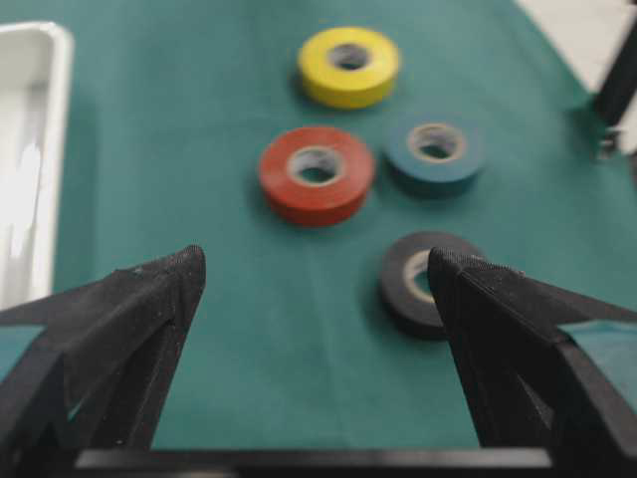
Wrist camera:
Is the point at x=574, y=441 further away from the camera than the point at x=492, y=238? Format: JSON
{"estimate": false}

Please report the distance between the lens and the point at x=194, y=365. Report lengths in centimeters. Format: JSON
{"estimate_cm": 35.8}

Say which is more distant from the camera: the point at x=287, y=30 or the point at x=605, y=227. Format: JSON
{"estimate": "point at x=287, y=30"}

